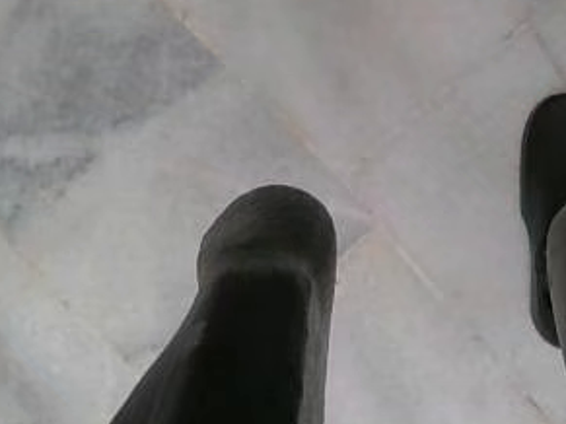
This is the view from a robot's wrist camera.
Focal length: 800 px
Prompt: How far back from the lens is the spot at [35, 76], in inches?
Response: about 26.4 inches

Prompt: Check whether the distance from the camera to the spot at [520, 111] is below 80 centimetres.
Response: yes

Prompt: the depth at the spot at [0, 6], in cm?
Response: about 66.9 centimetres

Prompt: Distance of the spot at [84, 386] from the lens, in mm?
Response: about 702 millimetres

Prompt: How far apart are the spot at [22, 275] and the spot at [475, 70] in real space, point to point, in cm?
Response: about 40.7 centimetres

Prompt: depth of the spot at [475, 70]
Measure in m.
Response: about 0.577 metres

